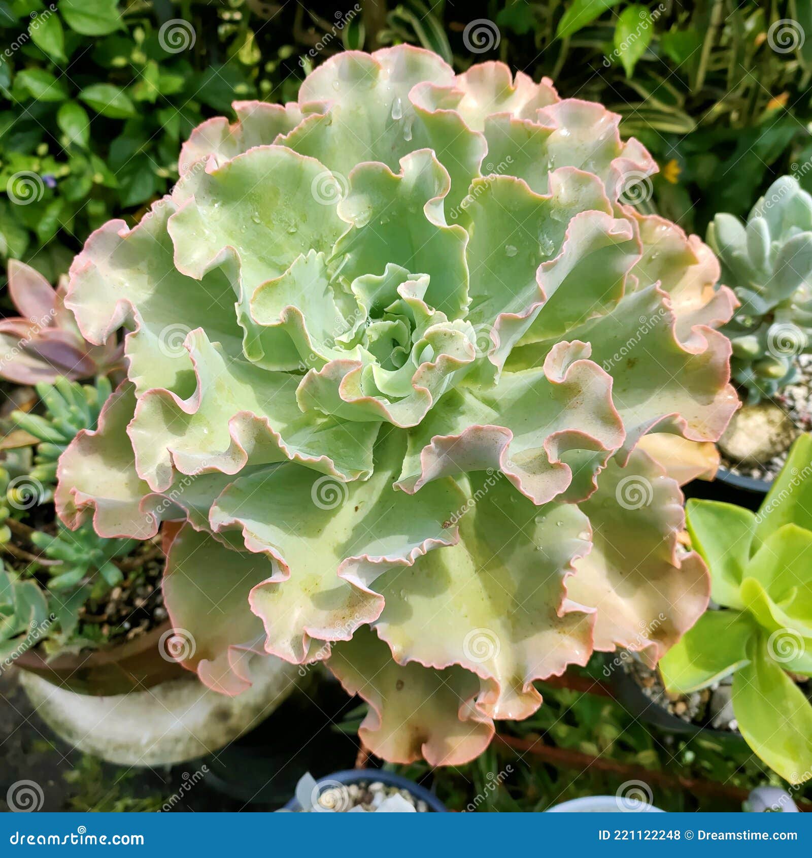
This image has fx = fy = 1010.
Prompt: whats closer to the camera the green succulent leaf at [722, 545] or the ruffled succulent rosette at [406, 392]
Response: The nearer one is the ruffled succulent rosette.

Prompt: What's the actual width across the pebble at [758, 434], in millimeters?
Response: Approximately 32 millimeters.

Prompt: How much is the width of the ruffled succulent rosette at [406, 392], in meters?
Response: I'd say 0.284 meters.

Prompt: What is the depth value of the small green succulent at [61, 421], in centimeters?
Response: Roughly 48.3 centimeters from the viewpoint.

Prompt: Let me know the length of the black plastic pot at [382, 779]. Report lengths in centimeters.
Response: 7.5 centimeters, roughly.

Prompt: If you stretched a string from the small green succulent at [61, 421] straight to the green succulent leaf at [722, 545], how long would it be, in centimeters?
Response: I get 31.7 centimeters.

